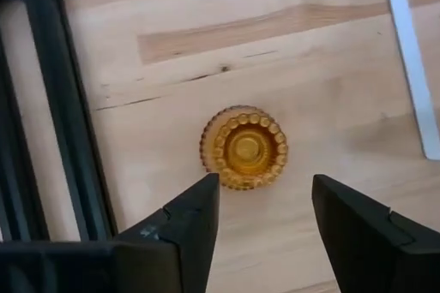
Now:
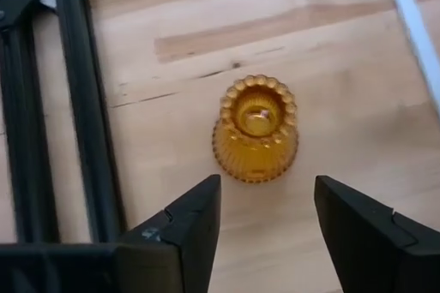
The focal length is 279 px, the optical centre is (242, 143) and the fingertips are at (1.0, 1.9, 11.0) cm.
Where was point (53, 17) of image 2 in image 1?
[20, 5]
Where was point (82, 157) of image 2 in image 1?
[66, 161]
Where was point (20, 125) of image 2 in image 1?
out of view
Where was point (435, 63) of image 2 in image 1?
[420, 74]
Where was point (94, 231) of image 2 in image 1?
[84, 234]
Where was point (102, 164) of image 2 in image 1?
[88, 171]
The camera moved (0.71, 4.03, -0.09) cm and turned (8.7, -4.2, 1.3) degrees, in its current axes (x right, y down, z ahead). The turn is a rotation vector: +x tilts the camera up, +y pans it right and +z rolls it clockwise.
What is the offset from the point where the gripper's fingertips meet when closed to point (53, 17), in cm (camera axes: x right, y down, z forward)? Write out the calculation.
Same point in image 1: (20, 5)
Lens distortion: small
Corrected for the turn = (20, 5) rotated by (-8.7, 4.2, -1.3) degrees = (60, 64)
Parallax in y = 64 - 17 = 47 px
Pixels from centre = 64 - 143 = -79 px
Depth = (focal length * move down - pixels from centre * move ahead) / parallax = (279 * 4.03 - (-79) * (-0.09)) / 47 = (1124.37 - 7.11) / 47 = 1117.26 / 47 = 23.8 cm
Right of the camera ≈ -16.3 cm
Down from the camera ≈ -11.0 cm
Offset = (right, down, depth) - fingertips = (-16.3, -11.0, 23.8) - (1.0, 1.9, 11.0) = (-17.3, -12.9, 12.8) cm
Would the fingertips close on that exact spot? no
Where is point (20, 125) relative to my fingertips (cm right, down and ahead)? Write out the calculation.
Same point in image 1: out of view, so can't triangulate
Depth by eye ≈ 21.5 cm
Right of the camera ≈ -17.4 cm
Down from the camera ≈ -1.4 cm
Offset = (right, down, depth) - fingertips = (-17.4, -1.4, 21.5) - (1.0, 1.9, 11.0) = (-18.4, -3.3, 10.5) cm
Would the fingertips close on that exact spot? no
